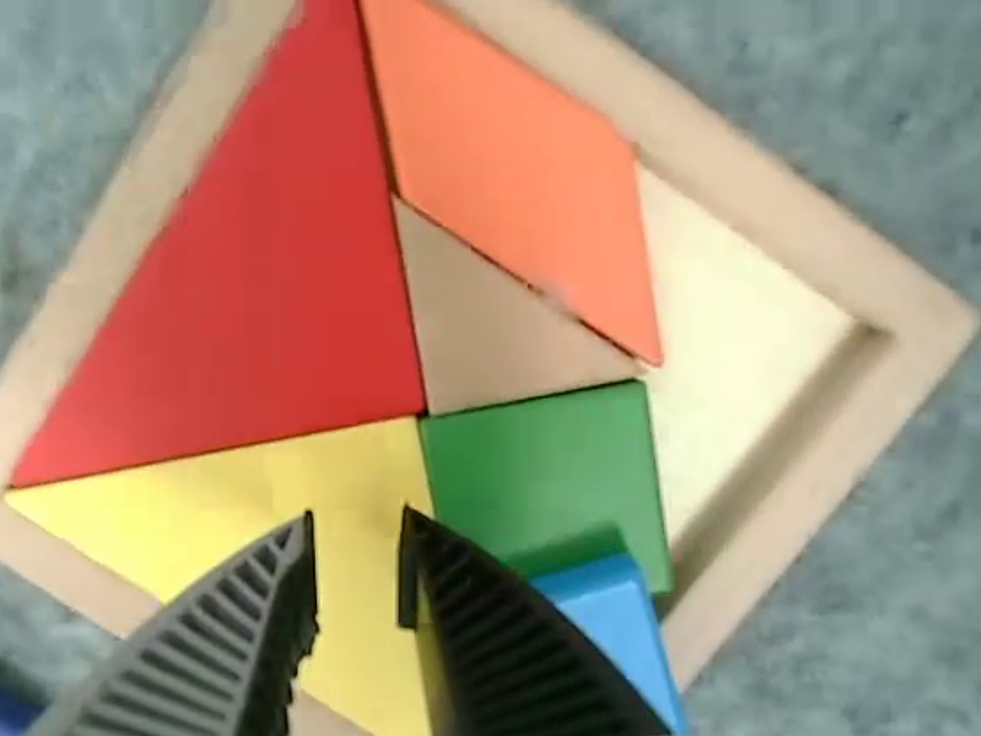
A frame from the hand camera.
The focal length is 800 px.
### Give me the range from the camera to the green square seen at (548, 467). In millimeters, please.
around 125mm

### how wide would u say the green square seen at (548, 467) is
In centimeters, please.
around 3.5cm

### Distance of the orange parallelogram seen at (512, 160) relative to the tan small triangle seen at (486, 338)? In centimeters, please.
around 2.6cm

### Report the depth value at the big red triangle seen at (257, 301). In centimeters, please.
around 12.2cm

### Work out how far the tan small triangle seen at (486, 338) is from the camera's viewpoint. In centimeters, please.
around 12.2cm

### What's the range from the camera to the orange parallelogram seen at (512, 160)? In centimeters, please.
around 11.7cm

